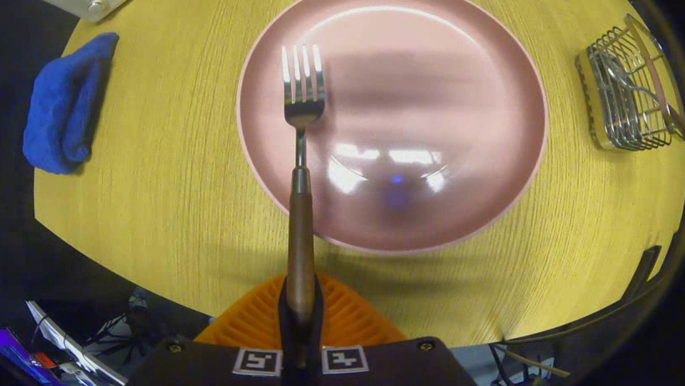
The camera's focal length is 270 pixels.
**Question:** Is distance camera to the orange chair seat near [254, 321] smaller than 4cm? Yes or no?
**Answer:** no

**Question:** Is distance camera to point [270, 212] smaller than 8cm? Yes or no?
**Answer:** no

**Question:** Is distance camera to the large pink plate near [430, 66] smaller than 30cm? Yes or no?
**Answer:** yes

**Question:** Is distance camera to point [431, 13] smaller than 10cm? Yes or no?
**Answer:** no

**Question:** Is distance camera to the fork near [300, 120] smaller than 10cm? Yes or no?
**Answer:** no

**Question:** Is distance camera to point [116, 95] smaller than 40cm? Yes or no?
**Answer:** yes

